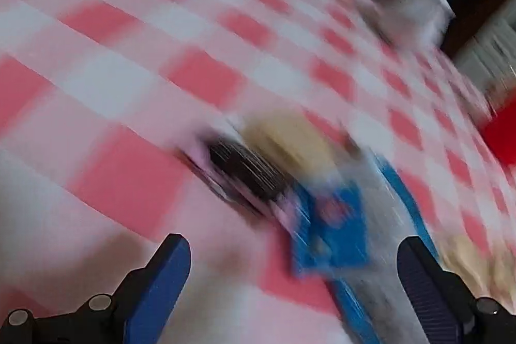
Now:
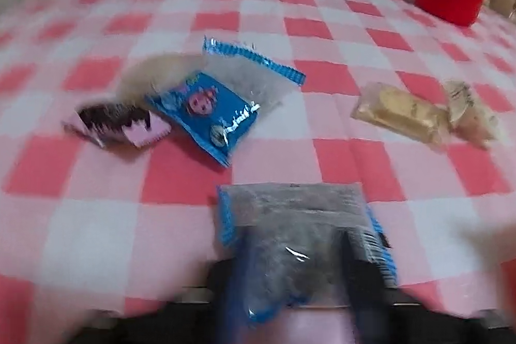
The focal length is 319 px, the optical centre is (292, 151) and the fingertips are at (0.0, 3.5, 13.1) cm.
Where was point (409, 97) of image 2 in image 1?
[474, 248]
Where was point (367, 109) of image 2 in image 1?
[444, 250]
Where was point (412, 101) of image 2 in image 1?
[475, 252]
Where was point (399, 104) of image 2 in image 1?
[467, 254]
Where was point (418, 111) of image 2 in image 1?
[475, 262]
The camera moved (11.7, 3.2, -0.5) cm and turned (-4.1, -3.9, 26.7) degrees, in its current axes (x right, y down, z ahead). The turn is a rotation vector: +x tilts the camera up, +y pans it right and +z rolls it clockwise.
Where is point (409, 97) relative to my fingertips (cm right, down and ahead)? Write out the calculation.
Match in image 1: (474, 248)
Lens distortion: too large to triangulate
Estimated depth ≈ 27.2 cm
Right of the camera ≈ 10.5 cm
Down from the camera ≈ -4.9 cm
Offset = (right, down, depth) − fingertips = (10.5, -4.9, 27.2) − (0.0, 3.5, 13.1) = (10.5, -8.4, 14.1) cm
Between the fingers? no
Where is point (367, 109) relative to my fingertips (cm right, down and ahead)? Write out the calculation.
Match in image 1: (444, 250)
Lens distortion: too large to triangulate
Estimated depth ≈ 26.7 cm
Right of the camera = (x − centre x) × depth / focal length = (367 − 292) × 26.7 / 319 = 6.3 cm
Down from the camera = (y − centre y) × depth / focal length = (109 − 151) × 26.7 / 319 = -3.5 cm
Offset = (right, down, depth) − fingertips = (6.3, -3.5, 26.7) − (0.0, 3.5, 13.1) = (6.3, -7.0, 13.6) cm
Between the fingers? no
